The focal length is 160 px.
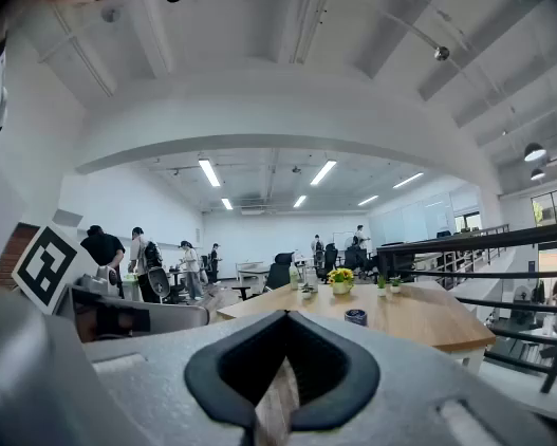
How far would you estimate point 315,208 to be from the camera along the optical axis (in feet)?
18.677

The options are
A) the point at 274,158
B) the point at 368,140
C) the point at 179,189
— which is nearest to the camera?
the point at 368,140

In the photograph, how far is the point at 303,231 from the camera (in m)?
5.556

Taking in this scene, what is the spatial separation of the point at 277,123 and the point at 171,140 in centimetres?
101.9

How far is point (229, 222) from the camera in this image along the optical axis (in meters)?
5.489

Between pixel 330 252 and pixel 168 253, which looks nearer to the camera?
pixel 330 252

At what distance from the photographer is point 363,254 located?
423.3cm

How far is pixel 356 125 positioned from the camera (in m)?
1.597

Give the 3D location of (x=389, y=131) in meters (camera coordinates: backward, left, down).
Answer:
(-1.678, -1.421, -1.227)

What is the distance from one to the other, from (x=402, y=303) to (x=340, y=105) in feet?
6.867

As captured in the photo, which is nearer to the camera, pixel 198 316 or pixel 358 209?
pixel 198 316

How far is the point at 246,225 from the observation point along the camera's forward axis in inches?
216.27

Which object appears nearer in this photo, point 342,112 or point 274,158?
point 342,112

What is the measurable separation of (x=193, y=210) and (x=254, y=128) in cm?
507.2

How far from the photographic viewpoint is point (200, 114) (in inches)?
53.60

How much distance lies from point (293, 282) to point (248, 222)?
447.0 centimetres

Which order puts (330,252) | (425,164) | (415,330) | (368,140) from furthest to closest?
(330,252), (425,164), (368,140), (415,330)

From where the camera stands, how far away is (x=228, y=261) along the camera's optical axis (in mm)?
5250

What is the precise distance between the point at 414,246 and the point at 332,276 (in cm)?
76.4

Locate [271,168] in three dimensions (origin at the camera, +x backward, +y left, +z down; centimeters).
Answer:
(-442.6, 21.7, -153.8)

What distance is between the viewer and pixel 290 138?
4.958 ft

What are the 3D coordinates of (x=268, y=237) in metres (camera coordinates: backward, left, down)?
(-5.455, 0.331, 0.487)

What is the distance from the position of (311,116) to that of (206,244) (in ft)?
16.669
